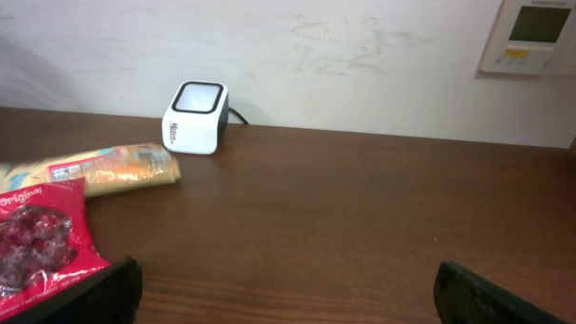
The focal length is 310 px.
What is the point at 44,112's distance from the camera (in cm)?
62.3

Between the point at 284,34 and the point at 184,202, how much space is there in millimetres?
353

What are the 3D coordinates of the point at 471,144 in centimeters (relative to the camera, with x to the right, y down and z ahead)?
(37.3, -3.5, 61.7)

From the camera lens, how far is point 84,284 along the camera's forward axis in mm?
72

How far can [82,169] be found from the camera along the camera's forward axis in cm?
39.1

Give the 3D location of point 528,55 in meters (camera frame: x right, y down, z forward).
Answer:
(0.448, -0.200, 0.567)

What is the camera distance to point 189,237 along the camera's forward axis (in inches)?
13.35

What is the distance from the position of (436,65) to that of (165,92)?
0.533 m

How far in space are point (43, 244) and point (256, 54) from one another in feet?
1.464

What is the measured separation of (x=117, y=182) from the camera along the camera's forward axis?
390mm

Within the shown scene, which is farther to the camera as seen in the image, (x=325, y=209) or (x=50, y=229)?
(x=325, y=209)

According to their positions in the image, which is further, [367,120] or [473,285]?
[367,120]

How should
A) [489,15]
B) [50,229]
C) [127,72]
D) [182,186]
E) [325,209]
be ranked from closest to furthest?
[50,229]
[325,209]
[182,186]
[489,15]
[127,72]

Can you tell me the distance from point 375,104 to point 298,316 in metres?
0.468

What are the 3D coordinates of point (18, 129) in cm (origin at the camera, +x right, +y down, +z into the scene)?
(-48.7, -5.9, 54.6)

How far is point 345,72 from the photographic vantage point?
59.1 centimetres

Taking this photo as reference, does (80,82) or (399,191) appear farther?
(80,82)

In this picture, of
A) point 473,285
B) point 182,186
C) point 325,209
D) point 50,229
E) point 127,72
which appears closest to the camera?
point 473,285

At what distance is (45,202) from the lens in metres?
0.274

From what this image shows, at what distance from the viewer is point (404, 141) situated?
609 mm

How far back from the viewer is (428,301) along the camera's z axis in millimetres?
286

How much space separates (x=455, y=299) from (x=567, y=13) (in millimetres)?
695

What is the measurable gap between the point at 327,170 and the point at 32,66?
24.23 inches
